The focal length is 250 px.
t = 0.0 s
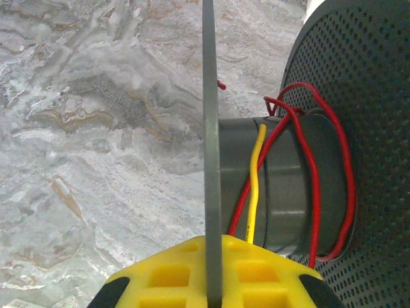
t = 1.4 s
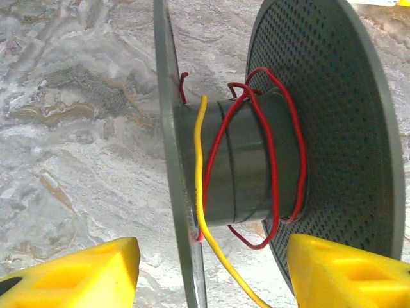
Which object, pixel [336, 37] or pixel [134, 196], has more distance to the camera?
pixel [134, 196]
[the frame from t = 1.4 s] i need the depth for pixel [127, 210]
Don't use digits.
twenty-six centimetres
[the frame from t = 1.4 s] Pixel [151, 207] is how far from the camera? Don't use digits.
twenty-seven centimetres
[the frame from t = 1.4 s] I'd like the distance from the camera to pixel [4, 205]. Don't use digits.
twenty-six centimetres
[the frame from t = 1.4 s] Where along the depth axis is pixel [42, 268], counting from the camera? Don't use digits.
seven centimetres
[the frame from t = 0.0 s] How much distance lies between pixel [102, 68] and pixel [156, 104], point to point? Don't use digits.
seven centimetres
